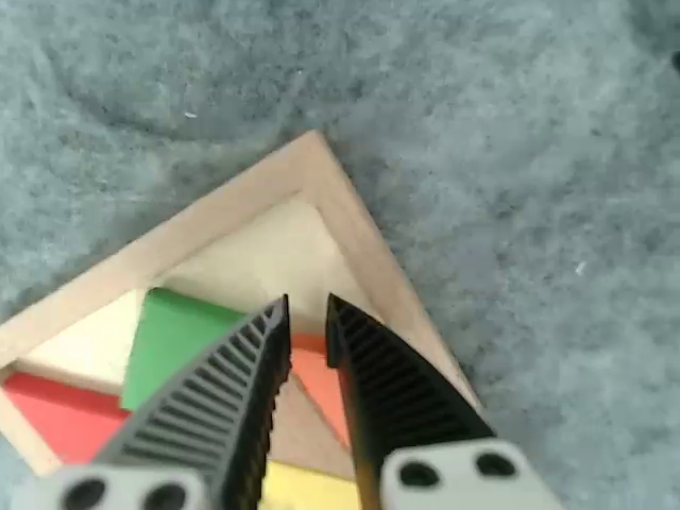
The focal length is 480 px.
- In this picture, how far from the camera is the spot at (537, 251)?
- That's 12.3 centimeters.
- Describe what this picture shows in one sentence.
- A black ribbed gripper is held over a wooden tray of colourful blocks on a mottled grey surface.
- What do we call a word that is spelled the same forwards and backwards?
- It is called a palindrome.
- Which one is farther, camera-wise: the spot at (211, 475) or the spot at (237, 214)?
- The spot at (237, 214), I'd say.
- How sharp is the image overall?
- Slightly soft and blurry
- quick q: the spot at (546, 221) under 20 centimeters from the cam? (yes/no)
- yes
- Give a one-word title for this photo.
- Blocks
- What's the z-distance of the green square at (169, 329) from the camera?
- About 12.6 centimeters from the camera.
